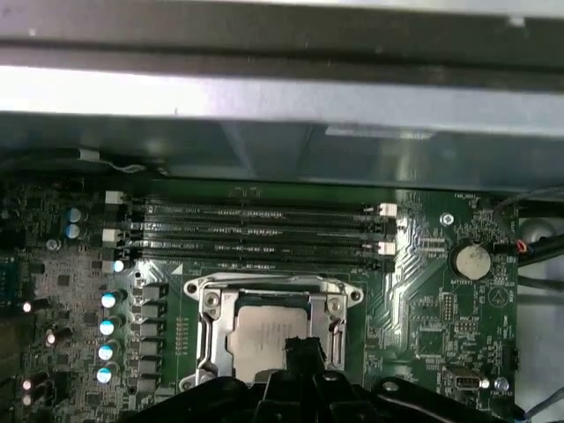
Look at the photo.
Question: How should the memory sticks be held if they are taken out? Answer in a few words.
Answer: By the edges, avoiding the contacts

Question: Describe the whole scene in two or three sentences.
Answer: A green computer circuit board lies inside a metal case, with a row of dark memory slots above a square processor in a silver frame. A round coin battery sits towards the right, and small electronic parts cover the left side. A black gripper reaches in from the bottom edge.

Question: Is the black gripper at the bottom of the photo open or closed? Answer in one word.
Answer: Closed

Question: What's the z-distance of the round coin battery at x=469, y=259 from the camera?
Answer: Roughly 19.8 cm

